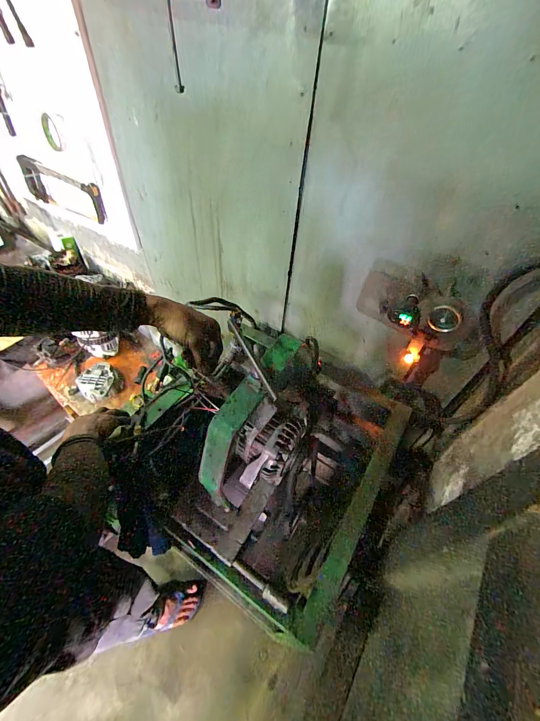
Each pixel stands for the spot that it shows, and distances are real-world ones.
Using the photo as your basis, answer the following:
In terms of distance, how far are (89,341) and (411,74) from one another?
44.18 inches

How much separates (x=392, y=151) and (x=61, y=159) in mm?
991

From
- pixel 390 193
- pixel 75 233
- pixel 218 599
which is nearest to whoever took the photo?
pixel 390 193

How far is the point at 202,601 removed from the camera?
109.4cm

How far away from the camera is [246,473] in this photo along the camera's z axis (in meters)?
0.486

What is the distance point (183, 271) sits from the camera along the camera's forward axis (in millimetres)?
1110

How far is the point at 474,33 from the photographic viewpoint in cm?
41.1

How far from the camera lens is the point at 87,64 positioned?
0.753 m

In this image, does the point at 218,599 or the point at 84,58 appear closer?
the point at 84,58

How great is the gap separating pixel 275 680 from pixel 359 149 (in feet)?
4.743

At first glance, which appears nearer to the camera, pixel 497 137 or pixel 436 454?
pixel 497 137

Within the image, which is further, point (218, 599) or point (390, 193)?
point (218, 599)

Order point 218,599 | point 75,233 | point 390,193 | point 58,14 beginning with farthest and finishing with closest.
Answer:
point 75,233 > point 218,599 > point 58,14 > point 390,193

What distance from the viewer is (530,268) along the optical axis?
0.478 m

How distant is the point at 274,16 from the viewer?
499 mm

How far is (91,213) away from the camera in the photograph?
1056 mm

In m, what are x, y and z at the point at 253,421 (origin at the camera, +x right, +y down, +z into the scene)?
(-0.026, 0.096, 0.488)

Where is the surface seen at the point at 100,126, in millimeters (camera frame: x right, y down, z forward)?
(-465, -642, 853)

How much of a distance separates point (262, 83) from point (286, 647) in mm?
1522

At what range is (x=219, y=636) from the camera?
1.036 m

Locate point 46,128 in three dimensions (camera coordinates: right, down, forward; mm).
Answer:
(-623, -644, 863)

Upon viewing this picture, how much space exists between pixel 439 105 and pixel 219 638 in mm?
1501

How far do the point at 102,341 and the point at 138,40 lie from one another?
818mm
